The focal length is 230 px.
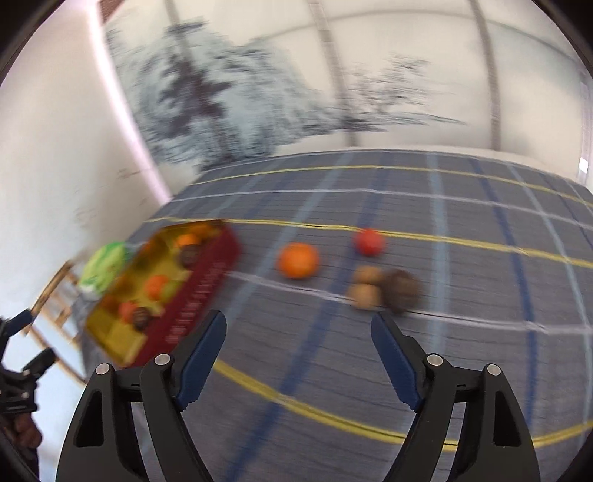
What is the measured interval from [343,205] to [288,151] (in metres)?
0.53

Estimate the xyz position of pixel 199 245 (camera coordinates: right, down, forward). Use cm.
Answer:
(-15.1, -0.9, 32.9)

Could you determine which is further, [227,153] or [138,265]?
[227,153]

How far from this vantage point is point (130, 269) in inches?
11.89

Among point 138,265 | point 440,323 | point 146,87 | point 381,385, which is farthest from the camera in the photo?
point 146,87

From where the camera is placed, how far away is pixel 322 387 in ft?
0.51

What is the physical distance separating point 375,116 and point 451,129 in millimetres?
247

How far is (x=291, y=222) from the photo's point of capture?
1.145 feet

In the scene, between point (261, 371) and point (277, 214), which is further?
point (277, 214)

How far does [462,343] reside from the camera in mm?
142

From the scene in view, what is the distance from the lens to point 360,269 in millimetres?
239

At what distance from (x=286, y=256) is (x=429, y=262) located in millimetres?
156

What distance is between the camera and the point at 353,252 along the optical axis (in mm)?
261

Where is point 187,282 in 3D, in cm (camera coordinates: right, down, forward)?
(-11.8, 3.3, 22.3)

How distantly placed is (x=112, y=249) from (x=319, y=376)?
1.583 feet

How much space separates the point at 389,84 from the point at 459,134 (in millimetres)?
262

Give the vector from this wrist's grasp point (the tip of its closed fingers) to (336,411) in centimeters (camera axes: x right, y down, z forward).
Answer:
(2.7, 8.1, 0.7)

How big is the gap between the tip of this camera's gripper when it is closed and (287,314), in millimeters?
94

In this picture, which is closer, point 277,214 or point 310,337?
point 310,337

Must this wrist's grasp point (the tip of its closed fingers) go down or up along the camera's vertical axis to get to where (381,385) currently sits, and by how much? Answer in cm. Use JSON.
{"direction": "down", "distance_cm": 6.4}

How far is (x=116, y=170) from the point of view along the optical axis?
843mm

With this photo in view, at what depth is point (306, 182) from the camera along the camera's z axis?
0.45 meters

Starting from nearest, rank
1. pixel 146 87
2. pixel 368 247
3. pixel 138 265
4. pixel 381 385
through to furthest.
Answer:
pixel 381 385 → pixel 368 247 → pixel 138 265 → pixel 146 87

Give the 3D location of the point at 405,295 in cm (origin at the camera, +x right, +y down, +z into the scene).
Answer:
(8.9, 3.6, 17.1)

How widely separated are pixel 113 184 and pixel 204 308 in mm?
1098

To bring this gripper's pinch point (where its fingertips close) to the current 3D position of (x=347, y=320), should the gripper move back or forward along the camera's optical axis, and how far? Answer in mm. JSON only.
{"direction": "forward", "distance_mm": 67}

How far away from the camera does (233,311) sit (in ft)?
0.78
